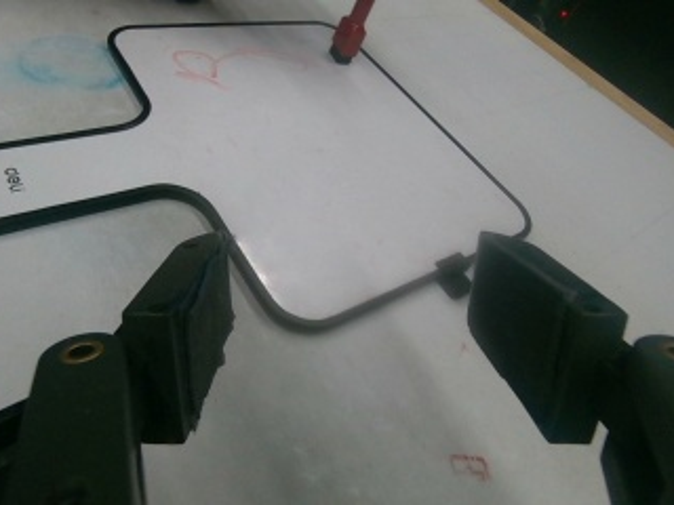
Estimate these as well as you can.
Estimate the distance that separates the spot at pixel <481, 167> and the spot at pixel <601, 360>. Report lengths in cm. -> 20.6 centimetres
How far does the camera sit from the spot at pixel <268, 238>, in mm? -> 183 millimetres
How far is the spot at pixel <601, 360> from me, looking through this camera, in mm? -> 75 millimetres
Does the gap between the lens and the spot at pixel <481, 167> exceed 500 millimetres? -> no
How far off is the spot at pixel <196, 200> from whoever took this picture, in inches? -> 7.2 inches
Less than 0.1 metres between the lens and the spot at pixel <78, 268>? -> no
